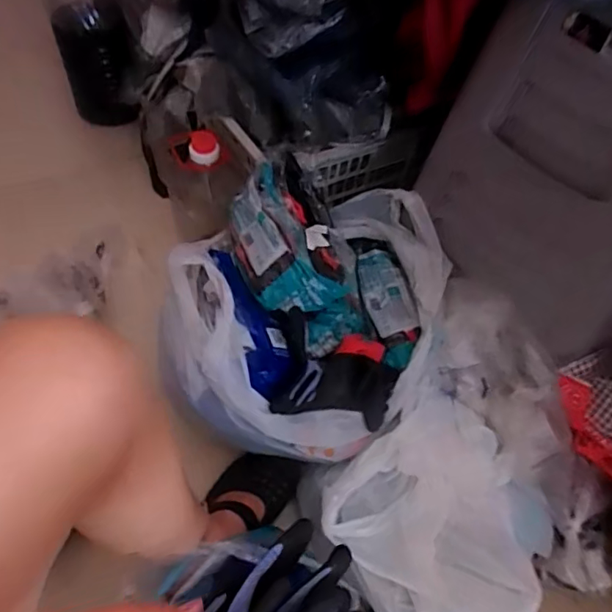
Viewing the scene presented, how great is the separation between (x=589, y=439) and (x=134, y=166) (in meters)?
1.02

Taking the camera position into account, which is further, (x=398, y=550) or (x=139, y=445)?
(x=398, y=550)

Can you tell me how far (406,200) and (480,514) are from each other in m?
0.45

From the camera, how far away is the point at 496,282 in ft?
2.38

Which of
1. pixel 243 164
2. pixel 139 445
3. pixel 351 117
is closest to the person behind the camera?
pixel 139 445

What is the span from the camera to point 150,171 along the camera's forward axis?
1170mm

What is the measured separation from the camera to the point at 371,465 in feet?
2.26

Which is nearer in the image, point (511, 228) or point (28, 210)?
point (511, 228)

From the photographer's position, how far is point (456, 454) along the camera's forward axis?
2.294 ft

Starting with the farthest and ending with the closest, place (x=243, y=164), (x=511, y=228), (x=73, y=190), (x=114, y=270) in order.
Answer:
(x=73, y=190) > (x=114, y=270) > (x=243, y=164) > (x=511, y=228)

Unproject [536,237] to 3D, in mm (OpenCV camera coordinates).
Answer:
(288, -86, 668)

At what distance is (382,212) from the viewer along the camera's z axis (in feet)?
2.80

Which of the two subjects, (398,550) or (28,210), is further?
(28,210)

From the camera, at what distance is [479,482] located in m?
0.68

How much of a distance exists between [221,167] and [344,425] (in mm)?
507

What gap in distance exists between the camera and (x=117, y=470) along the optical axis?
1.428ft

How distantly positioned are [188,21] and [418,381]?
0.85 metres

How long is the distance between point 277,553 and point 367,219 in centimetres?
58.0

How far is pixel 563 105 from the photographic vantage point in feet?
1.92

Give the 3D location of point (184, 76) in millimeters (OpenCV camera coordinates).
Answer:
(-230, -434, 1013)

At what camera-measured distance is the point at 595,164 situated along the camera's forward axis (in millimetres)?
579

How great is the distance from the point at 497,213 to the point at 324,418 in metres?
0.35

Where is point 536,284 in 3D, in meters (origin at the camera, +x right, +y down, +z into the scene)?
(0.292, -0.027, 0.677)
